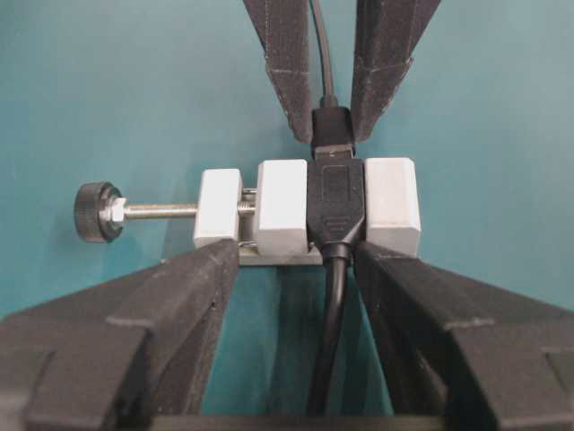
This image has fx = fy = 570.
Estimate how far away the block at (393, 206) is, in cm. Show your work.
Physical size ≈ 1.5 cm
Edge pixels: (366, 207), (418, 206)
Apparent size = √((418 − 366)² + (207 − 206)²) = 52 px
Depth = focal length × physical size / apparent size = 570 × 1.5 / 52 = 16.4 cm
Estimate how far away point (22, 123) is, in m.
0.21
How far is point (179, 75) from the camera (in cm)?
22.0
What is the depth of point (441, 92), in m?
0.21
